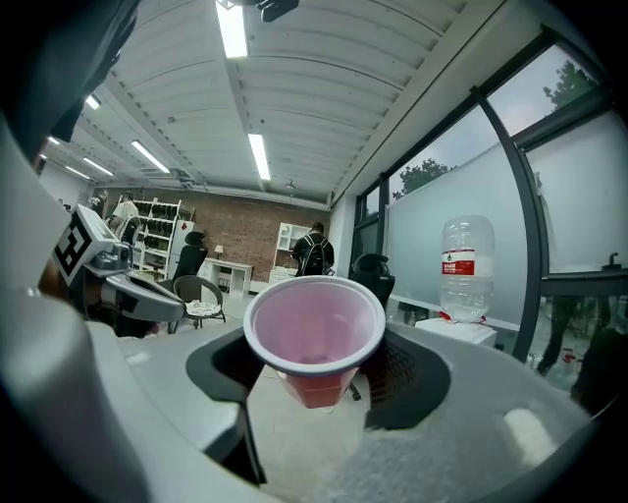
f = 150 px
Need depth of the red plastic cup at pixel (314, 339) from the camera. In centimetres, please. About 10.2 cm.
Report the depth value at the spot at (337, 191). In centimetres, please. 321.5 cm from the camera.
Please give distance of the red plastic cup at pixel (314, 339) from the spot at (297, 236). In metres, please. approx 3.422 m
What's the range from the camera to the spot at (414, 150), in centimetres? Roughly 141.4 cm from the viewpoint.
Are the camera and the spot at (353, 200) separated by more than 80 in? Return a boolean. True
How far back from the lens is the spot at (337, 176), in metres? Roughly 2.777 m.
